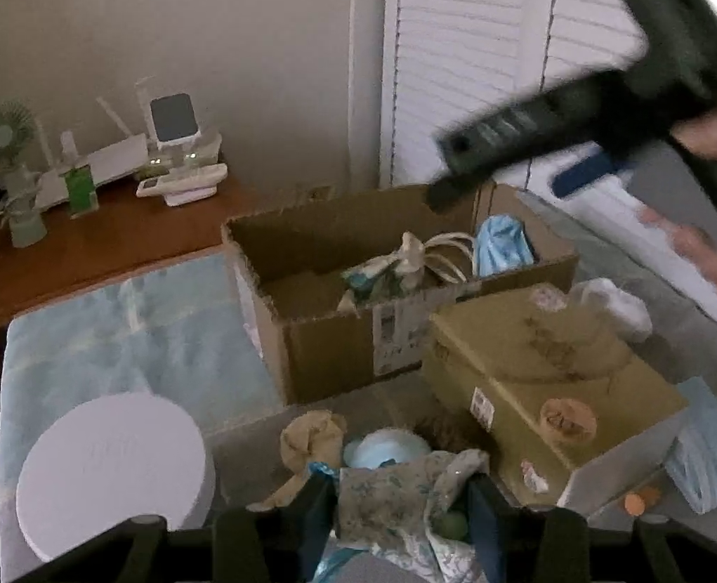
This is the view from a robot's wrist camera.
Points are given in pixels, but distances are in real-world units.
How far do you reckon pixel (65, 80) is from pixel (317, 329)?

Roughly 78.2cm in a straight line.

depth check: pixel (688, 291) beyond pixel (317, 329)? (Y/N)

Y.

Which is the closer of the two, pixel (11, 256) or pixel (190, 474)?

Pixel (190, 474), I think.

